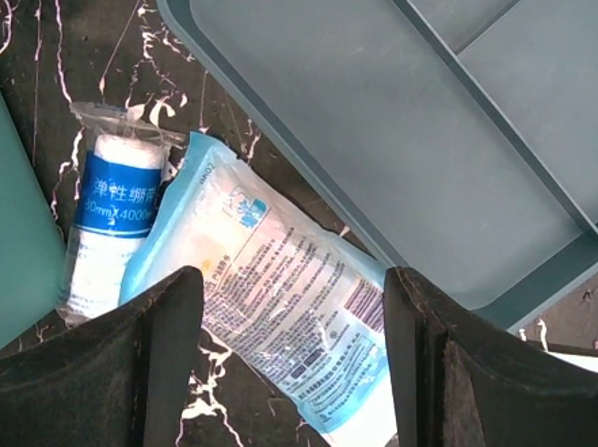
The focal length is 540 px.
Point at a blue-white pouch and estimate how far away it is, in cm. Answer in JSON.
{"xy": [294, 295], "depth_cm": 24.1}
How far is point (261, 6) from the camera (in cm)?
23.4
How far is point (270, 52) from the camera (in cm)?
23.8
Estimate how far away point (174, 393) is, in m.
0.117
